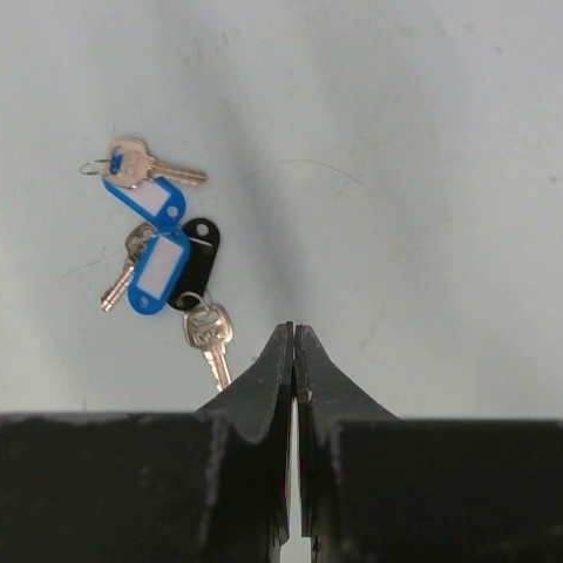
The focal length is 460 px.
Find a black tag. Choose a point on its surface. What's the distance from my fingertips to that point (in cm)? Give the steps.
Where the fingertips would meet: at (294, 336), depth ≈ 14.9 cm
Black tag: at (203, 233), depth ≈ 23.9 cm
Ahead = object depth − fingertip depth = 23.9 − 14.9 = 9.0 cm
Right of the fingertips ≈ -4.8 cm
Down from the fingertips ≈ -4.3 cm
Straight-line distance = √(ahead² + right² + down²) = √(9.0² + (-4.8)² + (-4.3)²) = 11.1 cm
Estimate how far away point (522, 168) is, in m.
0.220
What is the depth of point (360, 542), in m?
0.030
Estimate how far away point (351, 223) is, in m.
0.232
